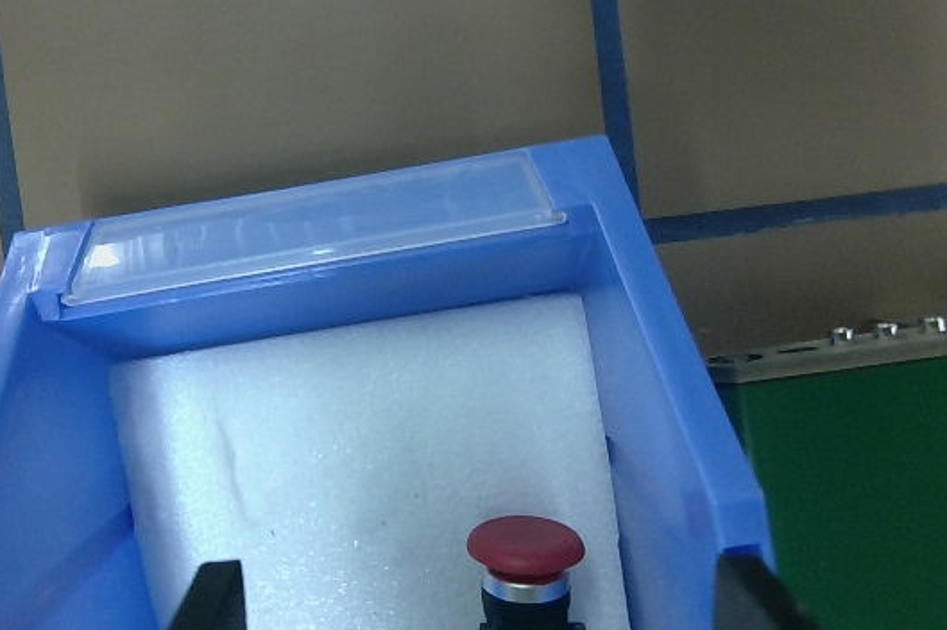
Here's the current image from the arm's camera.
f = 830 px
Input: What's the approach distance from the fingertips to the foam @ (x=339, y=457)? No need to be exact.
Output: 14 centimetres
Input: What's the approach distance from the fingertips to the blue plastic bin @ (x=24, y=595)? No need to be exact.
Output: 7 centimetres
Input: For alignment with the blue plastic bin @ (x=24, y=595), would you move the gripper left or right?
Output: left
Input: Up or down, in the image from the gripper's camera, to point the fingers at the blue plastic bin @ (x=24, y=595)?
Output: down
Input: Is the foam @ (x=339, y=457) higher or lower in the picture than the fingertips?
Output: higher
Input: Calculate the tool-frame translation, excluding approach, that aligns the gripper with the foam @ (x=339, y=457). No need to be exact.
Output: 4 centimetres left, then 2 centimetres down
